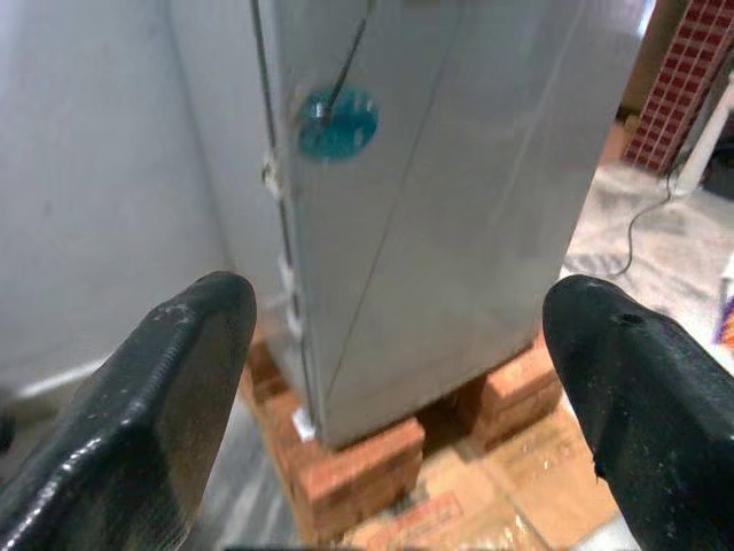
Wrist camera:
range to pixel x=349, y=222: 43.4 centimetres
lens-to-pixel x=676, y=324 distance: 7.4 centimetres
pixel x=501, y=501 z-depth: 83.2 centimetres
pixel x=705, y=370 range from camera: 6.3 centimetres
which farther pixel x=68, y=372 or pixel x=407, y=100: pixel x=68, y=372
